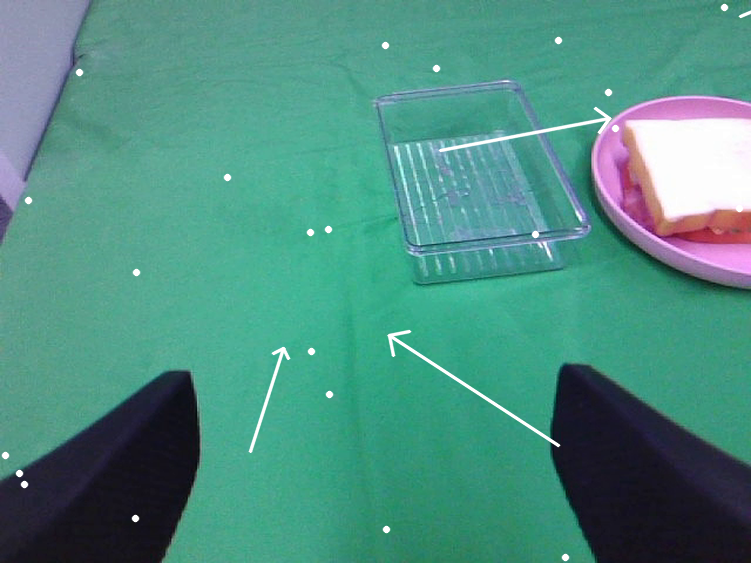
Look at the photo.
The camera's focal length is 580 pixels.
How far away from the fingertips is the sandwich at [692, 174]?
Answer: Close to 41.5 cm.
